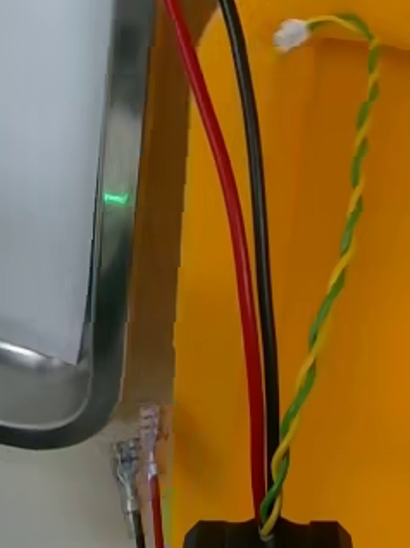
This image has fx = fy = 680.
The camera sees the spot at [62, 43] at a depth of 20.5 centimetres.
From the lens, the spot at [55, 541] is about 32.0 centimetres away.
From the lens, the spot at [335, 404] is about 24.6 centimetres away.
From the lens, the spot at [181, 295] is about 16.1 centimetres away.
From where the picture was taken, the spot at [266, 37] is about 12.8 centimetres away.
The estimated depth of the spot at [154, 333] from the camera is 25.3 centimetres.
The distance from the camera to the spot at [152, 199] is 22.8 centimetres.
